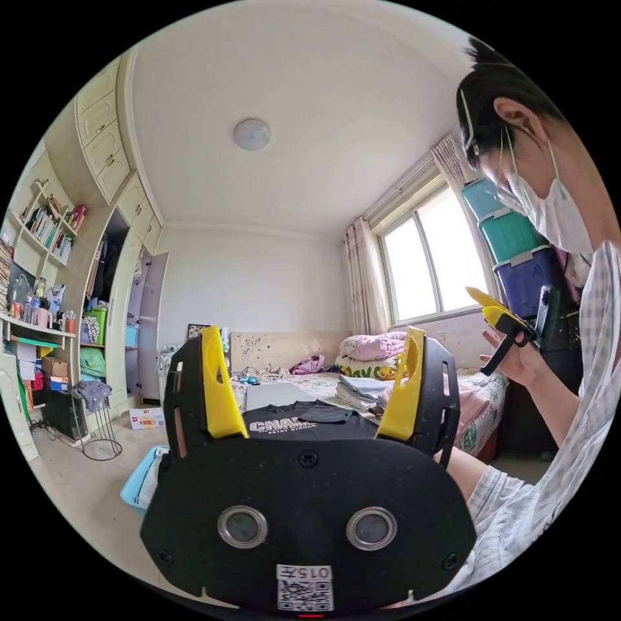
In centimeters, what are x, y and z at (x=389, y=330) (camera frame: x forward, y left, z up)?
(227.7, -101.5, -19.1)

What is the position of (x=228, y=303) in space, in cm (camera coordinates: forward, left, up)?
(243.8, 121.8, 18.1)

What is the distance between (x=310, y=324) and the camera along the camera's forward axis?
112.22 inches

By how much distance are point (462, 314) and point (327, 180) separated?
7.480 ft

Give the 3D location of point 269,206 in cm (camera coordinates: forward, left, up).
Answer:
(240.4, 65.8, 166.2)

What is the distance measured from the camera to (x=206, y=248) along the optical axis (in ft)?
7.976

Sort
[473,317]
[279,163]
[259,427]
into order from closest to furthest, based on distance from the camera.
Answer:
[259,427]
[473,317]
[279,163]

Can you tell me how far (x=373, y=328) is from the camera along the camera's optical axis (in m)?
2.457

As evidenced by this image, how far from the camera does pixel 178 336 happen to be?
207.2cm

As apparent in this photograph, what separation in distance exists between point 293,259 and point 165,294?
209.7 centimetres

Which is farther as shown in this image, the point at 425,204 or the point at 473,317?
the point at 425,204

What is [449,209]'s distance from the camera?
154.2 centimetres

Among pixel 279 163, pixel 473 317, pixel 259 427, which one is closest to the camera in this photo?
pixel 259 427

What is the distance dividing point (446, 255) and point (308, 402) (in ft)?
6.831

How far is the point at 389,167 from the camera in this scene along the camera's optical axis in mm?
1754

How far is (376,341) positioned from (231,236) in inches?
104.49

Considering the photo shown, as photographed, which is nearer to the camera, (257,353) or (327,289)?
(257,353)

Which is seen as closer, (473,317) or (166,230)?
(473,317)

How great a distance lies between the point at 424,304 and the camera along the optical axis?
2.023 m

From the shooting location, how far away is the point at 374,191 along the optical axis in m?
2.192

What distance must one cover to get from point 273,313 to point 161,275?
1.798 m

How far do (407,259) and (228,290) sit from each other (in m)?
2.572

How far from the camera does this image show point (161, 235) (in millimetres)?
2162
